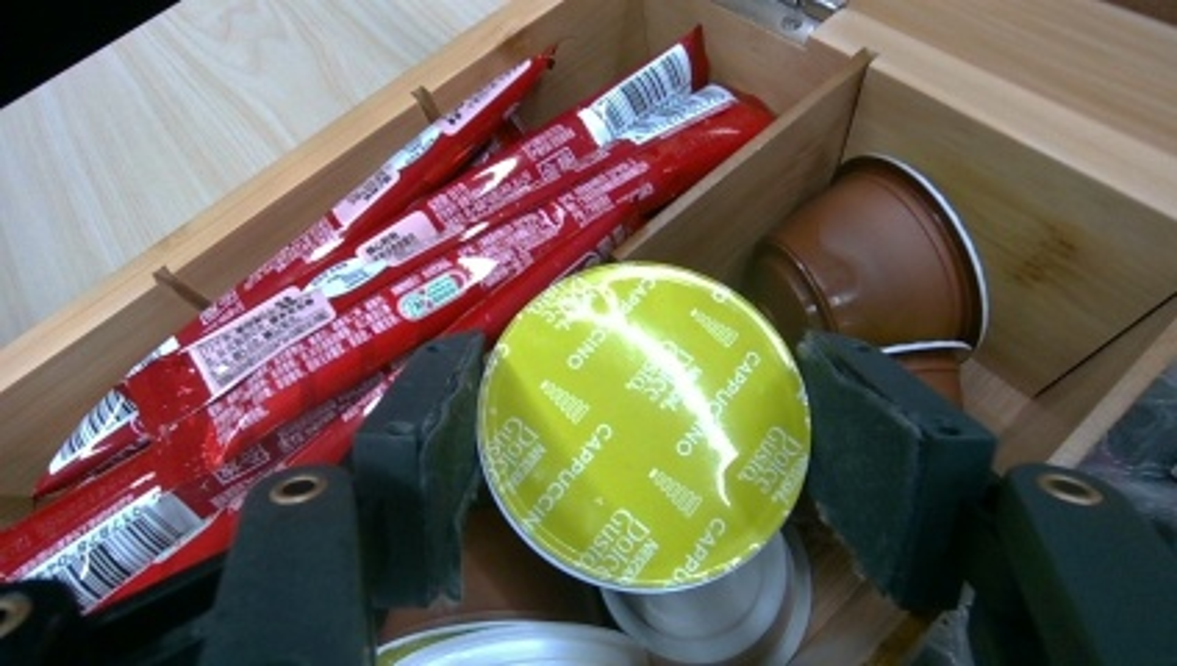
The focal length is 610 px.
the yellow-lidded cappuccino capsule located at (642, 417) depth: 7.9 centimeters
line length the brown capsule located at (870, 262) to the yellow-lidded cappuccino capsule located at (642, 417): 7.1 centimeters
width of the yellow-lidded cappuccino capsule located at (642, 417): 4.5 centimeters
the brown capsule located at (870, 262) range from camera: 12.2 centimeters
